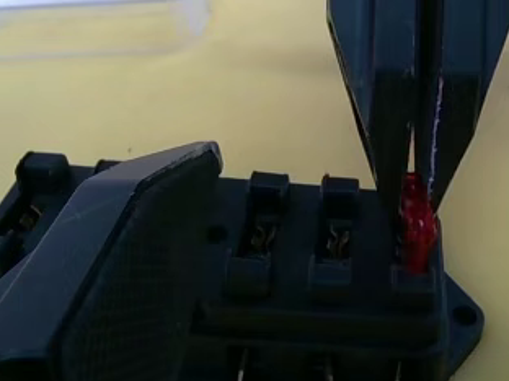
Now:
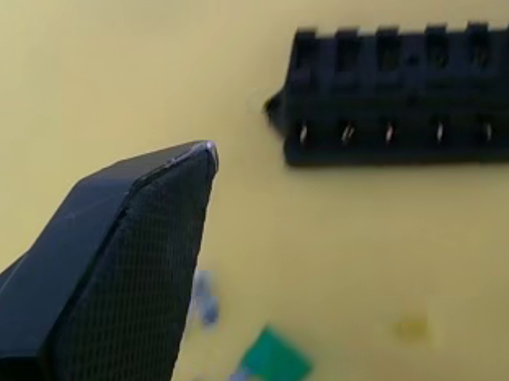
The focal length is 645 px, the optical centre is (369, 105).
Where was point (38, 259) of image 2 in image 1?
on the gripper
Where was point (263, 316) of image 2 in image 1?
out of view
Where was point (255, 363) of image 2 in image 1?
out of view
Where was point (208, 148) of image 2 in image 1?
on the gripper
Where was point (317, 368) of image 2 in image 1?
out of view
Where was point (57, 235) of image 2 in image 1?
on the gripper
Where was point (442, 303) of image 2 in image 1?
out of view
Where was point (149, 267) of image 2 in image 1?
on the gripper
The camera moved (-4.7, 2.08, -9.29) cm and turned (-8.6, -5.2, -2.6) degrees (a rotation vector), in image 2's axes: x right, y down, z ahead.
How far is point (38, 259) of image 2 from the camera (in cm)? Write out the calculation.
In image 1: it moves with the camera, so can't triangulate
Depth by eye ≈ 6.4 cm
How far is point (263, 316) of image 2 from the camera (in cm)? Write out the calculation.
In image 1: out of view, so can't triangulate
Depth by eye ≈ 18.6 cm
